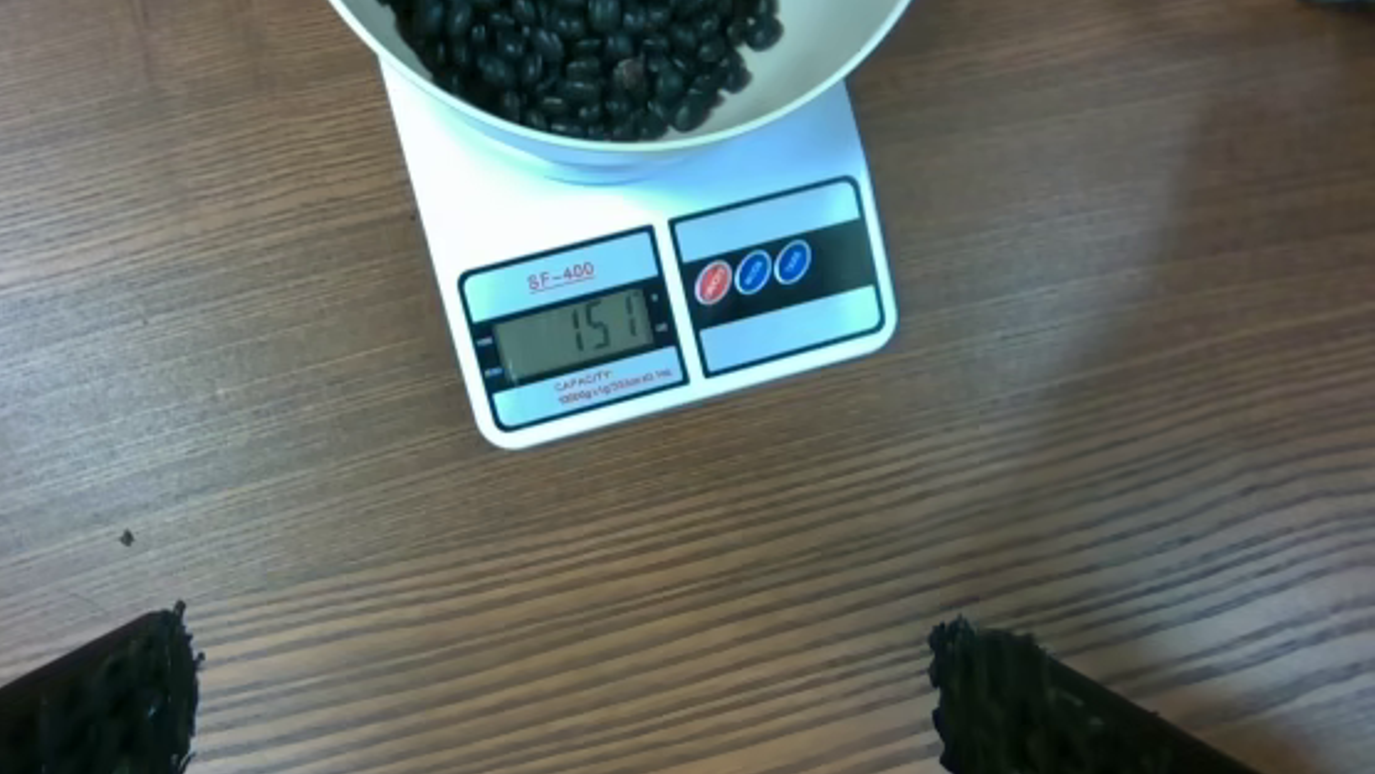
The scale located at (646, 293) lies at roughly 11 inches from the camera.
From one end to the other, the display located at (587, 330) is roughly 2 inches.
